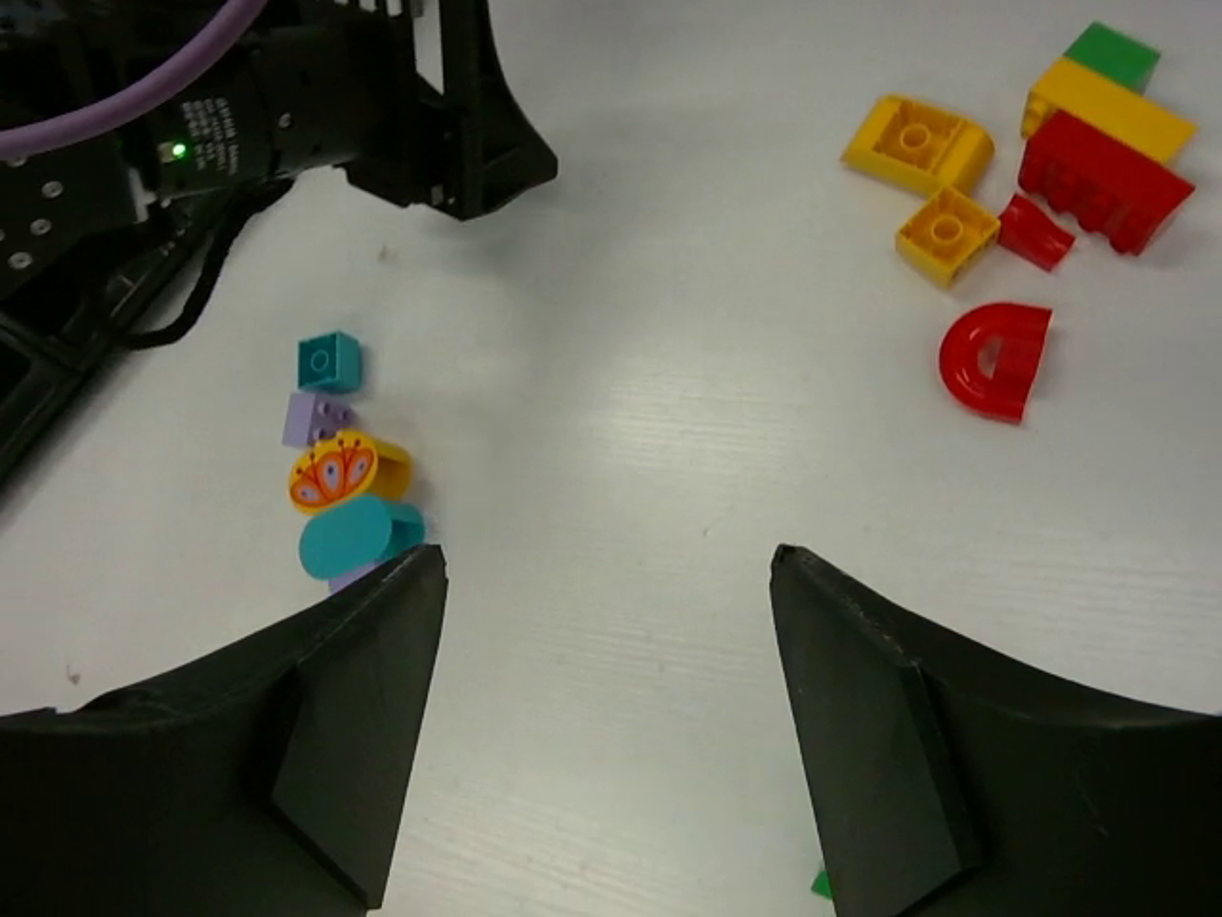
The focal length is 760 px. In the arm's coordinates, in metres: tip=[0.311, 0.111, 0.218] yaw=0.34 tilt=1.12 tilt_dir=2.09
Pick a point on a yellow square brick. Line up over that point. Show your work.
Yellow square brick: pixel (951, 230)
Going straight down, the gripper lands at: (778, 599)
Error right in the image ≈ 0.089 m
Error up in the image ≈ 0.159 m
Image right, in the arm's axes = (cos(yaw), sin(yaw)) = (cos(0.34), sin(0.34)) = (0.943, 0.333)
Image up, in the arm's axes = (-sin(yaw), cos(yaw)) = (-0.333, 0.943)
Move = error right * image right + error up * image up = 0.089 * (0.943, 0.333) + 0.159 * (-0.333, 0.943) = (0.031, 0.180) m
Target = tip + move = (0.311, 0.111) + (0.031, 0.180) = (0.342, 0.291) m
Length of the move = sqrt(0.031^2 + 0.180^2) = 0.183 m
Already lined up (within 0.02 m)? 0.183 >= 0.02, so no
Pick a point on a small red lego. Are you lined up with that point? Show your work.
Small red lego: pixel (1007, 325)
Going straight down, the gripper lands at: (778, 599)
Error right in the image ≈ 0.106 m
Error up in the image ≈ 0.111 m
Image right, in the arm's axes = (cos(yaw), sin(yaw)) = (cos(0.34), sin(0.34)) = (0.943, 0.333)
Image up, in the arm's axes = (-sin(yaw), cos(yaw)) = (-0.333, 0.943)
Move = error right * image right + error up * image up = 0.106 * (0.943, 0.333) + 0.111 * (-0.333, 0.943) = (0.063, 0.140) m
Target = tip + move = (0.311, 0.111) + (0.063, 0.140) = (0.374, 0.251) m
Length of the move = sqrt(0.063^2 + 0.140^2) = 0.154 m
Lined up (within 0.02 m)? 0.154 >= 0.02, so no
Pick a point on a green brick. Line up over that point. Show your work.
Green brick: pixel (1100, 48)
Going straight down, the gripper lands at: (778, 599)
Error right in the image ≈ 0.153 m
Error up in the image ≈ 0.223 m
Image right, in the arm's axes = (cos(yaw), sin(yaw)) = (cos(0.34), sin(0.34)) = (0.943, 0.333)
Image up, in the arm's axes = (-sin(yaw), cos(yaw)) = (-0.333, 0.943)
Move = error right * image right + error up * image up = 0.153 * (0.943, 0.333) + 0.223 * (-0.333, 0.943) = (0.070, 0.261) m
Target = tip + move = (0.311, 0.111) + (0.070, 0.261) = (0.381, 0.372) m
Length of the move = sqrt(0.070^2 + 0.261^2) = 0.270 m
Already lined up (within 0.02 m)? 0.270 >= 0.02, so no
